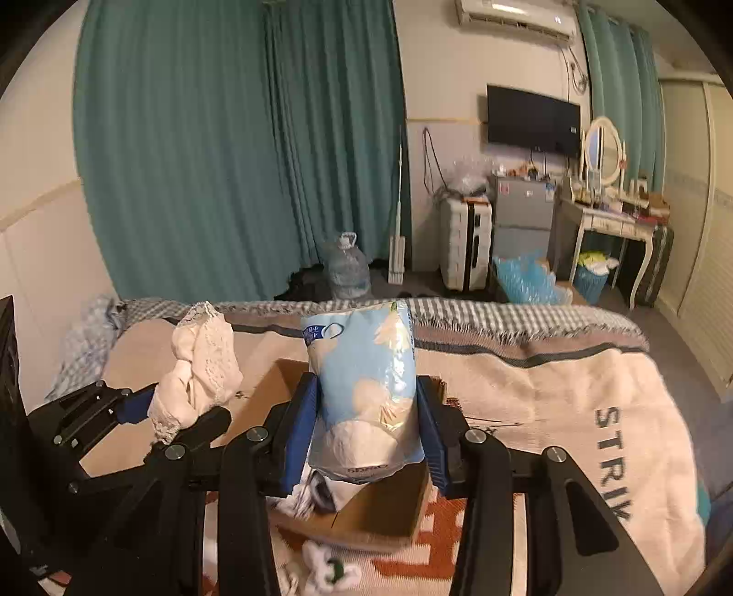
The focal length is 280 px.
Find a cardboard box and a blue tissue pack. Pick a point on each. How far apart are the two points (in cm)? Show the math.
Cardboard box: at (380, 518), depth ≈ 25.8 cm
Blue tissue pack: at (362, 390), depth ≈ 10.6 cm
Offset in the image plane ≈ 21.0 cm
Depth offset = 25.8 - 10.6 = 15.2 cm
Total distance = sqrt(offset in the image plane^2 + depth offset^2) = sqrt(21.0^2 + 15.2^2) = 25.9 cm
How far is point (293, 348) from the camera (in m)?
0.512
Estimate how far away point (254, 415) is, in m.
0.309
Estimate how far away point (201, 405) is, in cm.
13.0
